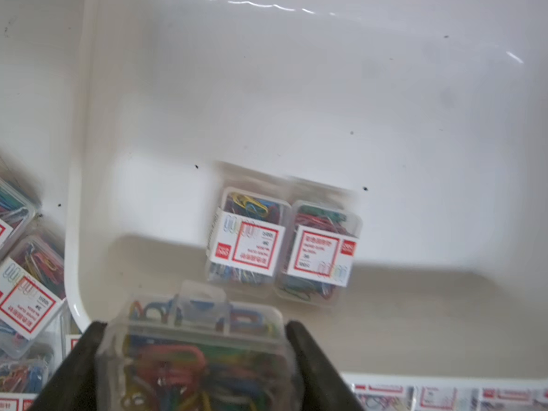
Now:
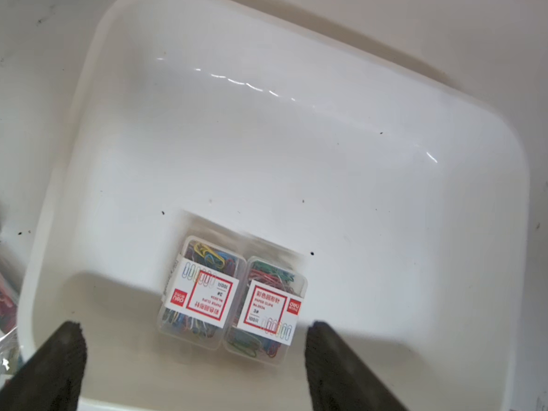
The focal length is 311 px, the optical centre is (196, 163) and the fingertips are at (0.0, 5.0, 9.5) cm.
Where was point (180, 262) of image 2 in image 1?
[220, 215]
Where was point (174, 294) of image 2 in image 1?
[217, 248]
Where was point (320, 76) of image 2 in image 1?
out of view
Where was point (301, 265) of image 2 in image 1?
[353, 203]
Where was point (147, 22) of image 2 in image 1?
out of view
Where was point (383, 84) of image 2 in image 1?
out of view
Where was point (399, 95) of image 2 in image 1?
out of view
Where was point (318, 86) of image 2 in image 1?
out of view
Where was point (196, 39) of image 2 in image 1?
out of view
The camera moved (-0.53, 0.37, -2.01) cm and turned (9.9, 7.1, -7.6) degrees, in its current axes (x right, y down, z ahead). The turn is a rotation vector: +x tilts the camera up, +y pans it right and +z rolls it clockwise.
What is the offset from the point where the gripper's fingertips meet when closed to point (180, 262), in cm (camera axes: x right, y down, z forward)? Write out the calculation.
In image 1: (220, 215)
Lens distortion: small, but non-square pixels can throw off triangulation
Depth by eye: about 23.1 cm
Right of the camera: about -1.2 cm
Down from the camera: about 6.9 cm
From the fingertips = (right, down, depth) - fingertips = (-1.2, 6.9, 23.1) - (0.0, 5.0, 9.5) = (-1.2, 1.9, 13.6) cm
Between the fingers? no
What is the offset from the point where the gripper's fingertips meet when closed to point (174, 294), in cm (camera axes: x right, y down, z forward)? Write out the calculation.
In image 1: (217, 248)
Lens distortion: small, but non-square pixels can throw off triangulation
Depth by eye: about 22.7 cm
Right of the camera: about -1.6 cm
Down from the camera: about 9.0 cm
From the fingertips = (right, down, depth) - fingertips = (-1.6, 9.0, 22.7) - (0.0, 5.0, 9.5) = (-1.6, 4.0, 13.2) cm
Between the fingers? no
